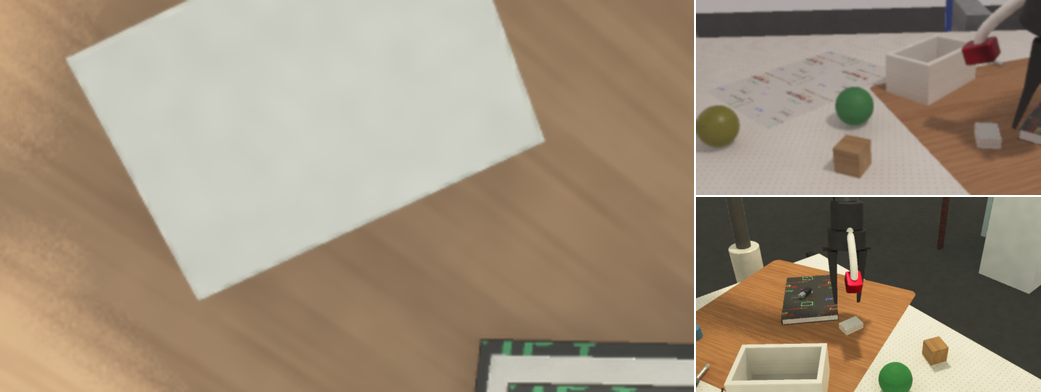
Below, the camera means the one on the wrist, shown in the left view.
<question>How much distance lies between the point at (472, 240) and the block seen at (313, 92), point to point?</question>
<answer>0.034 m</answer>
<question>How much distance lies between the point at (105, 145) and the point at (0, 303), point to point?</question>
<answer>0.025 m</answer>
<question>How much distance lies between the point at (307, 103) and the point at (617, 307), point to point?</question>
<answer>0.054 m</answer>
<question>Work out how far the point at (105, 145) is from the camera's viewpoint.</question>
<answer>0.109 m</answer>
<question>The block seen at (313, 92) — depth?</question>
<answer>0.095 m</answer>
